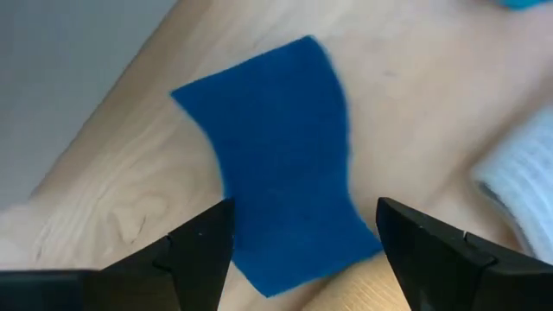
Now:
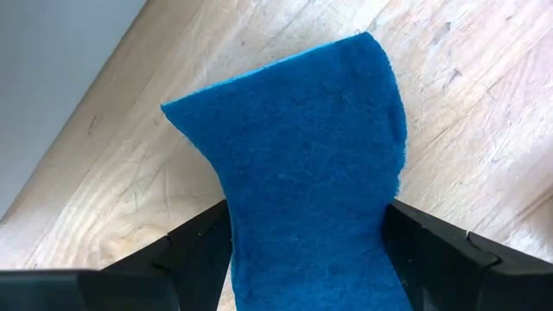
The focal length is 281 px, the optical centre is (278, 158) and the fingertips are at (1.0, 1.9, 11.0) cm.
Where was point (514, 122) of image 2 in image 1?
[438, 109]
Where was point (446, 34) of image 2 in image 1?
[382, 46]
